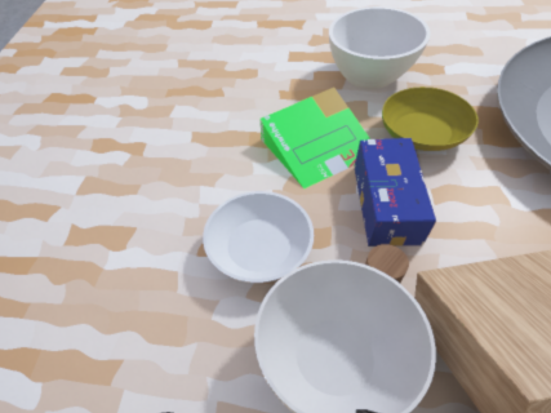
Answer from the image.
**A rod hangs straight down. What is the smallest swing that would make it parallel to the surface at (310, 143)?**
~72 degrees.

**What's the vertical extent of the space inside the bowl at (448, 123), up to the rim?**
~1.8 cm.

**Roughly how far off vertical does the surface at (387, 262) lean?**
~90 degrees.

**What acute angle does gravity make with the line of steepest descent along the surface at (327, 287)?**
~33 degrees.

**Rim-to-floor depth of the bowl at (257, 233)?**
~1.6 cm.

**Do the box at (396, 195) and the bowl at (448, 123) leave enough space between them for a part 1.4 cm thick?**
No.

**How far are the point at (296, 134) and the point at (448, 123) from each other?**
~15.1 cm.

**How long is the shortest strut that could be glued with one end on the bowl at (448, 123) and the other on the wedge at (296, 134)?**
~1.6 cm.

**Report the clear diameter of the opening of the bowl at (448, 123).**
~8.1 cm.

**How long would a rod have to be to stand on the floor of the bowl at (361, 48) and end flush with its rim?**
~4.5 cm.

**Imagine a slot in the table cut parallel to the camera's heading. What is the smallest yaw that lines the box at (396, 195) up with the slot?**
~0 degrees.

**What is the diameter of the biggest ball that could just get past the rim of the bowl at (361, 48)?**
~9.3 cm.

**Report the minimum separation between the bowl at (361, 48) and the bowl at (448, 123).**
~2.1 cm.

